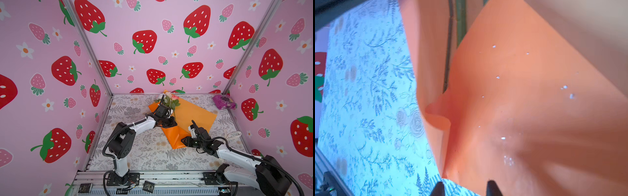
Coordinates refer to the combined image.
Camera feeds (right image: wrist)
**From this vantage point, how far off is point 392,23?**
280 mm

**Is the camera closer to point 322,23 than to point 486,154? Yes or no?**
yes

**If I'm looking through this camera, how far away is point 338,3?**
84 mm

**Give me the range from the camera to point 340,31.**
449 mm

